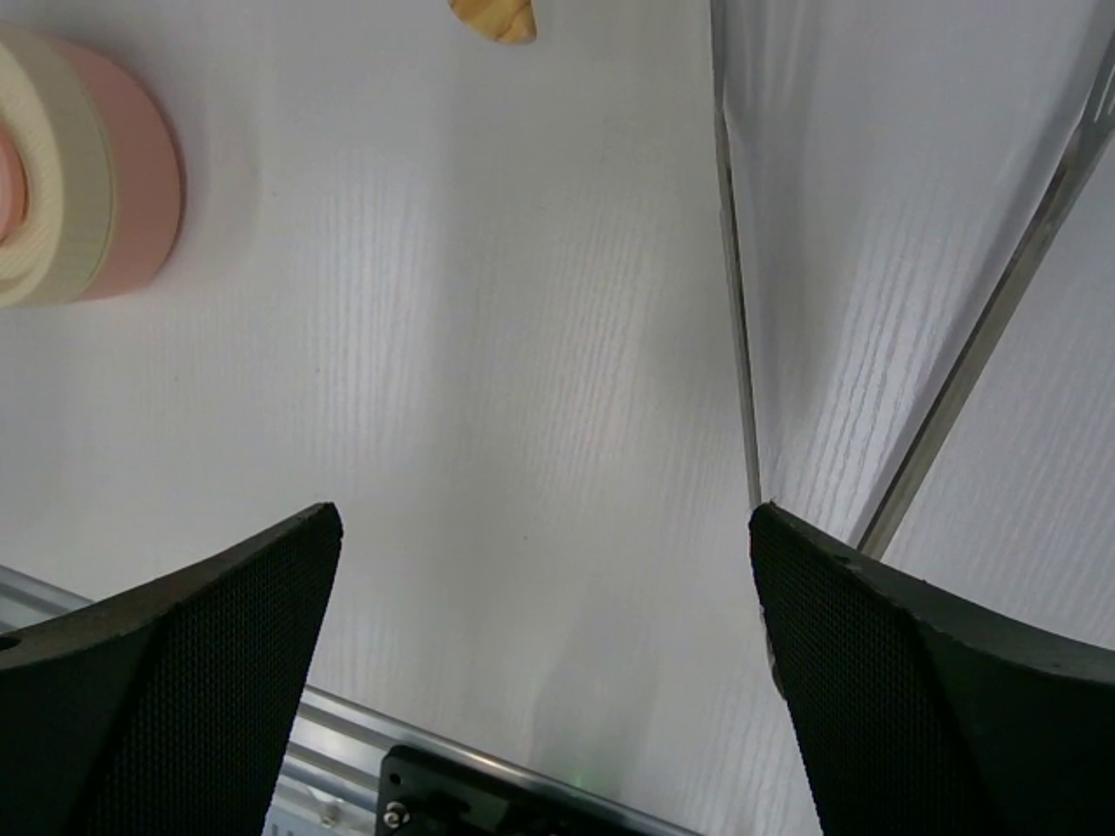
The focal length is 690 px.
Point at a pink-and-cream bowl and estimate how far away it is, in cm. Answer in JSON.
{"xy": [103, 175], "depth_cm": 27.1}
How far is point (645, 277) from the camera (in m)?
0.263
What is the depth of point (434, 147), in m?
0.276
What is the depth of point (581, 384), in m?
0.282
